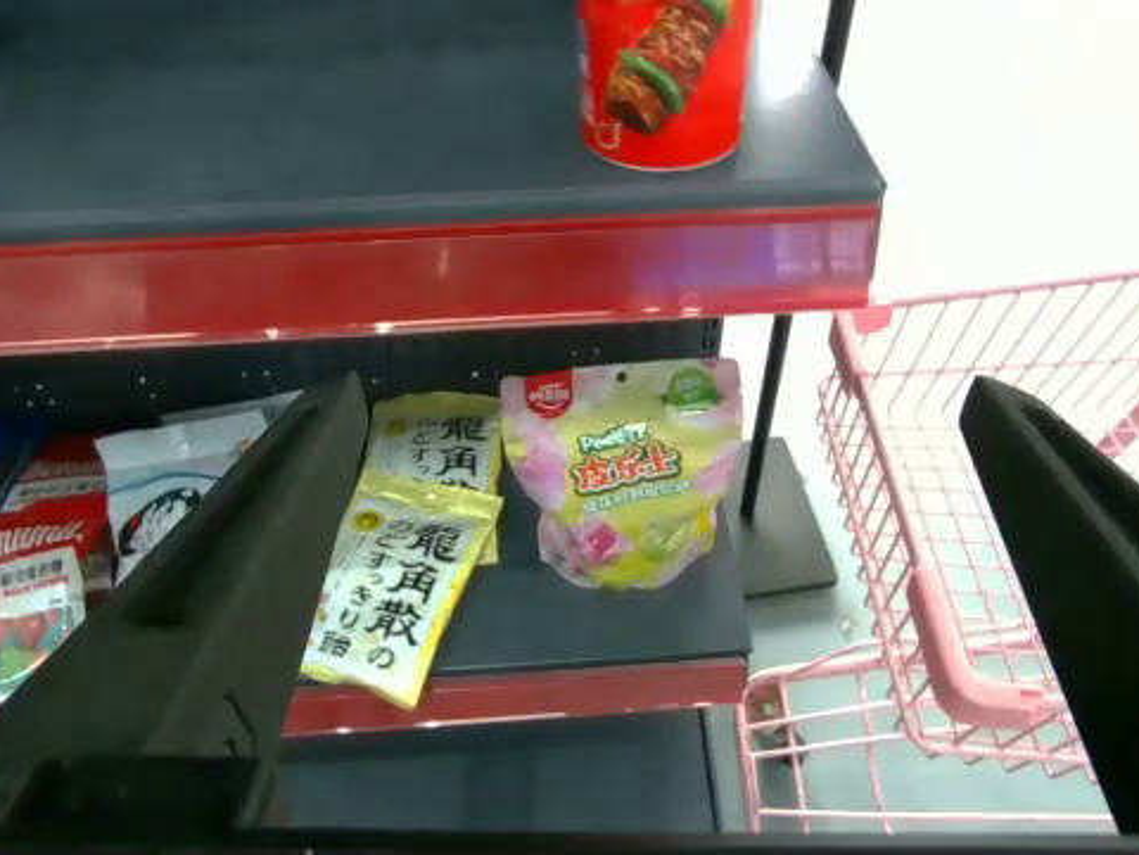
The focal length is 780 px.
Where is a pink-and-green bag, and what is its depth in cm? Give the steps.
Position in the image: (639, 476)
Edges: (520, 486), (735, 467)
Apparent size = √((735 − 520)² + (486 − 467)²) = 216 px
Actual size ≈ 15.7 cm
Depth = focal length × actual size ÷ apparent size = 780 × 15.7 ÷ 216 = 56.7 cm
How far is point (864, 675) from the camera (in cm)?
110.7
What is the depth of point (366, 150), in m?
0.308
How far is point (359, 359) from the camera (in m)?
0.732
